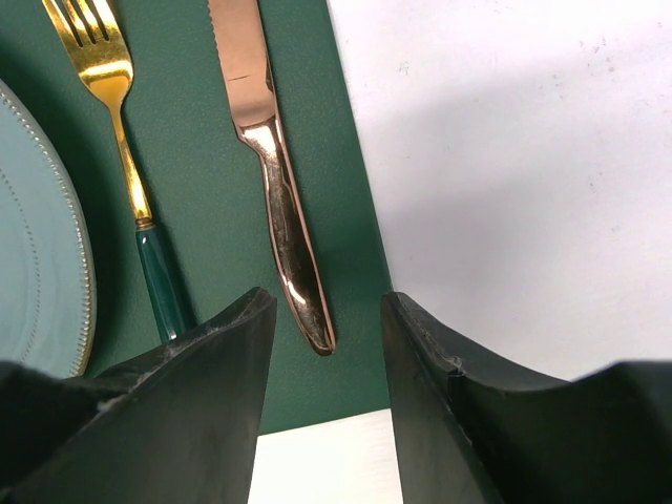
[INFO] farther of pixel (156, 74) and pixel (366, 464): pixel (366, 464)
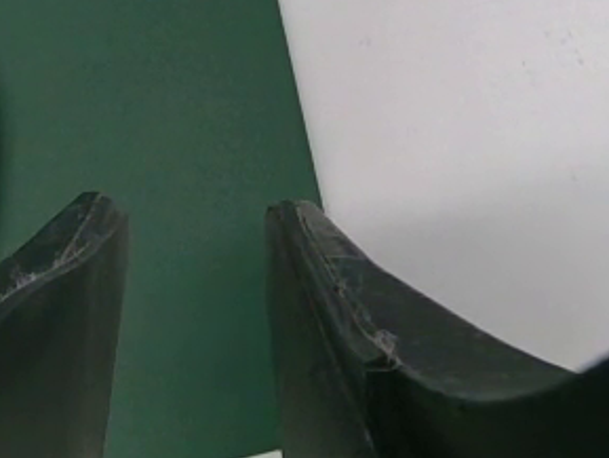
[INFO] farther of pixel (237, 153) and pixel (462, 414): pixel (237, 153)
